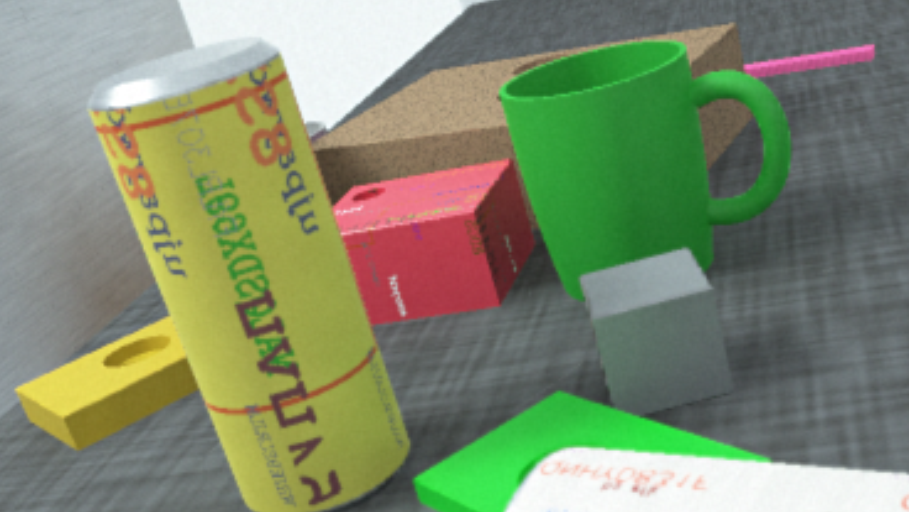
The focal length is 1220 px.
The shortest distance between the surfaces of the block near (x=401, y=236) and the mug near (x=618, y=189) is 20 millimetres.
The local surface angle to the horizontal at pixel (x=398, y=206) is 0 degrees.
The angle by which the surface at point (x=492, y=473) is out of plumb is 90 degrees.
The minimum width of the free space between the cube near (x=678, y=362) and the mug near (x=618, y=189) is 51 millimetres.
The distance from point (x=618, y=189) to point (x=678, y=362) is 92 millimetres.
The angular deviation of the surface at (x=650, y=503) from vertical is 75 degrees.
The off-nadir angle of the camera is 72 degrees.
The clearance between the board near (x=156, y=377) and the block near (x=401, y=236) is 30 millimetres.
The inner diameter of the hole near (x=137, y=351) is 28 millimetres.
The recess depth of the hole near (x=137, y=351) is 6 millimetres.
